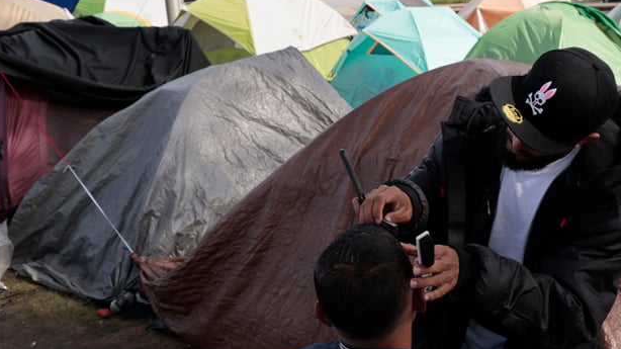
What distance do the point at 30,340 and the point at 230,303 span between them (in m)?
1.62

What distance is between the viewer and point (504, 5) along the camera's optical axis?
454 inches

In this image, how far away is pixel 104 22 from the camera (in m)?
7.07

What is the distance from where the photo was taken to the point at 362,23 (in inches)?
523

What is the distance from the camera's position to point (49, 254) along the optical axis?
5.43 meters

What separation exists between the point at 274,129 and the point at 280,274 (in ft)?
6.97

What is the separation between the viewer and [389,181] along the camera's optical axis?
6.65ft

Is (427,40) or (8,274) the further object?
(427,40)

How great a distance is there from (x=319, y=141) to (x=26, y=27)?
4.11 m

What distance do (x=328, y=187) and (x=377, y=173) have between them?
11.7 inches

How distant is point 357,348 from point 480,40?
6585 millimetres

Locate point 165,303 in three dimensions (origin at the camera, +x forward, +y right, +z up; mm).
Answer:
(4217, -893, -797)

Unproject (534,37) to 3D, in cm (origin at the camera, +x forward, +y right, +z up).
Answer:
(719, 225, 137)

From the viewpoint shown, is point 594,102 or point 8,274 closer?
point 594,102

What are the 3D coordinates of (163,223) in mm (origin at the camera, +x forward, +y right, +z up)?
(4915, -1052, -347)

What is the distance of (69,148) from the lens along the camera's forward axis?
6079 mm

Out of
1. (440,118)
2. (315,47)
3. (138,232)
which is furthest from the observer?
(315,47)

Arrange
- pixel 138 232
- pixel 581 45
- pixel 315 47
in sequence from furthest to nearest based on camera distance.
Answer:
pixel 315 47
pixel 581 45
pixel 138 232

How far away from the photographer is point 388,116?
11.2 ft

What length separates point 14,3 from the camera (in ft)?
27.0

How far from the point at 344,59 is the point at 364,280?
750 centimetres

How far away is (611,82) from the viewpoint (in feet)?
5.57

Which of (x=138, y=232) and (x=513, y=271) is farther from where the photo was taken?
(x=138, y=232)
